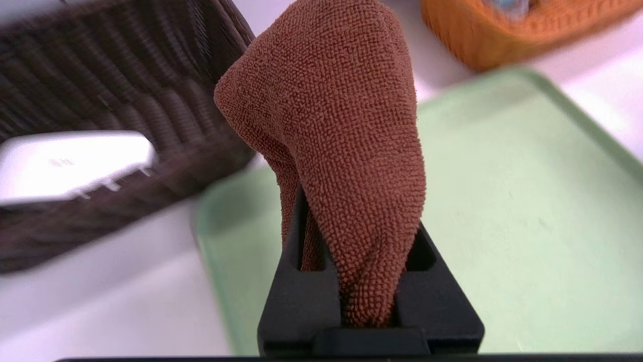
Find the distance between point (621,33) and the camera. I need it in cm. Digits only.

37.1

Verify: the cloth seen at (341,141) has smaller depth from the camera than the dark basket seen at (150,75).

Yes.

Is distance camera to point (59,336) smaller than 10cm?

No.

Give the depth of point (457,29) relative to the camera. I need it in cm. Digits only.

33.0

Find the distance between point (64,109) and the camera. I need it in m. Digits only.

0.314

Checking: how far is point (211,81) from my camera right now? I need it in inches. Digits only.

13.7

